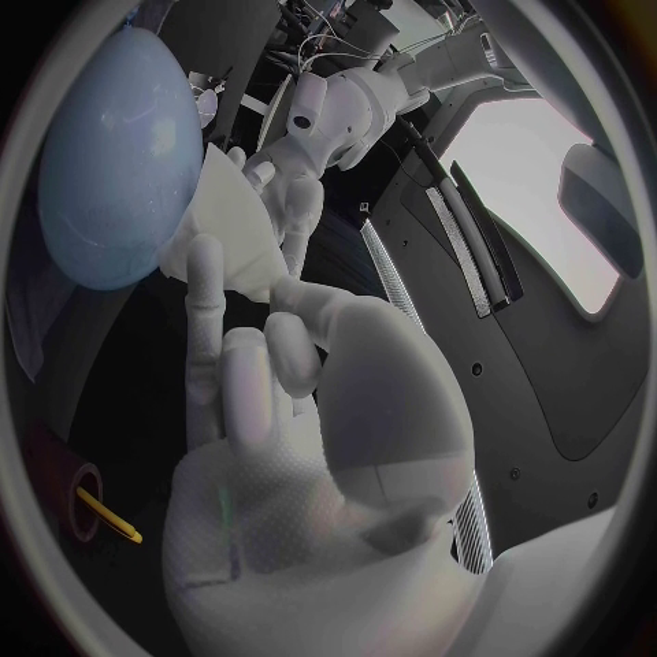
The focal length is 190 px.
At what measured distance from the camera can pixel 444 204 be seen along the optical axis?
1.446ft

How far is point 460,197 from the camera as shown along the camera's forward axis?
398mm

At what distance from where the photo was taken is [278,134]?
139.8cm

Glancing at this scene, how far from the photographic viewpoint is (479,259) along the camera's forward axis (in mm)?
377

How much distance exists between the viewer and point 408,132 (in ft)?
1.53

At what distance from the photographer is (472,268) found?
1.281 ft
